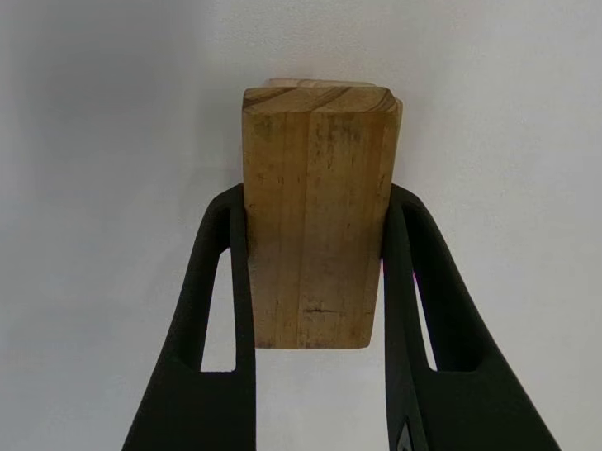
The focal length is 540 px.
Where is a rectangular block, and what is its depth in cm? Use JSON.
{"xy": [317, 215], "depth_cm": 14.1}
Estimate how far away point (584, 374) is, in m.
0.237
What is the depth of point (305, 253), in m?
0.147
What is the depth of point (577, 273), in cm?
21.7
